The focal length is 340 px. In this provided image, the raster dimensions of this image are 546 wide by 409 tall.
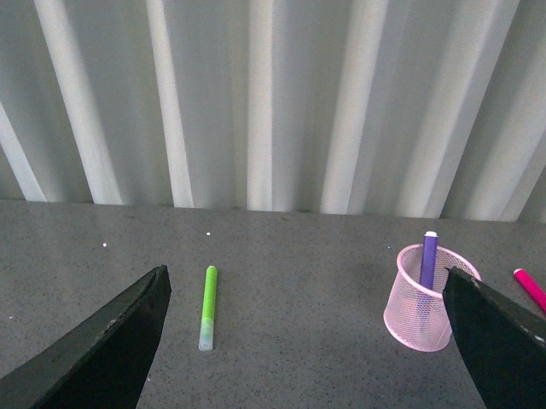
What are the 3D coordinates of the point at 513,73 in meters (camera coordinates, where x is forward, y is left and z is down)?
(0.550, -0.392, -0.222)

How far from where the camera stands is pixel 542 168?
61.0cm

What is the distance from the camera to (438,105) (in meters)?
0.560

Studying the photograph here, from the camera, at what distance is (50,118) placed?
605 mm

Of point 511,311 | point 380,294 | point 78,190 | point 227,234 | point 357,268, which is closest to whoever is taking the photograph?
point 511,311

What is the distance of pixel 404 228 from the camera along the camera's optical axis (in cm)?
63.4

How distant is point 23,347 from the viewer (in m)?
0.387

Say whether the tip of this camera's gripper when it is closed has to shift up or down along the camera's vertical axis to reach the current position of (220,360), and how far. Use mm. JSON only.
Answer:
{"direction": "down", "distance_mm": 149}

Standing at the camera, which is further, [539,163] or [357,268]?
[539,163]

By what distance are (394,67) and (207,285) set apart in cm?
43.9

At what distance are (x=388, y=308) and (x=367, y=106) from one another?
0.314m

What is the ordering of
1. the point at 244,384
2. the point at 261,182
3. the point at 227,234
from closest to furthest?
the point at 244,384
the point at 227,234
the point at 261,182

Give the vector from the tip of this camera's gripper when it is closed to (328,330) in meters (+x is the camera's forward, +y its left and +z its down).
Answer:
(0.325, -0.060, 0.130)

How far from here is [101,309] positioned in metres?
0.077

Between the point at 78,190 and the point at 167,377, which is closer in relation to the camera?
the point at 167,377

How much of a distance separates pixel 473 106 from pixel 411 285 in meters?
0.350

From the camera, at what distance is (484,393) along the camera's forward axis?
0.276ft

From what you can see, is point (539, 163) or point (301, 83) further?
point (539, 163)

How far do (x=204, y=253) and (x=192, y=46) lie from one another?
1.046 ft

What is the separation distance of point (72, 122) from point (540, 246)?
851mm

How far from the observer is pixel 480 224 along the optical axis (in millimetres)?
660

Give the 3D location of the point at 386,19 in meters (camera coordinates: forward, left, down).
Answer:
(0.478, -0.160, -0.270)

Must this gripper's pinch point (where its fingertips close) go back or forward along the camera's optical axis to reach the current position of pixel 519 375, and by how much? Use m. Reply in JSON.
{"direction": "back", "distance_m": 0.029}

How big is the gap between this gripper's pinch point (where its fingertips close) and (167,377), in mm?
328

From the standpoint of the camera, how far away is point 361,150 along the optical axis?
593 mm

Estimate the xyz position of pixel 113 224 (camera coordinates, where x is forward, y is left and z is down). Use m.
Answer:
(0.603, 0.284, 0.026)

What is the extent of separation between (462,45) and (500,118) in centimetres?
16.5
